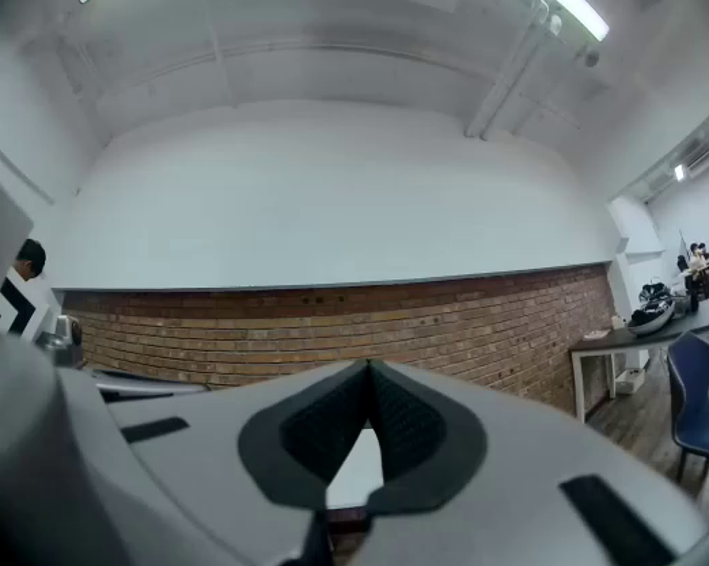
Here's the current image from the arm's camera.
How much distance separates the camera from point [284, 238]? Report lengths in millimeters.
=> 1054mm.
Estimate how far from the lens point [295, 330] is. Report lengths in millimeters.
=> 1073mm.
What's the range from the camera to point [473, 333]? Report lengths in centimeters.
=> 115cm.
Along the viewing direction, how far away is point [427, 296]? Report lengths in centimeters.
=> 119cm.
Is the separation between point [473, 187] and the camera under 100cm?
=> No.
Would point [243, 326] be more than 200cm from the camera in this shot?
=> No.
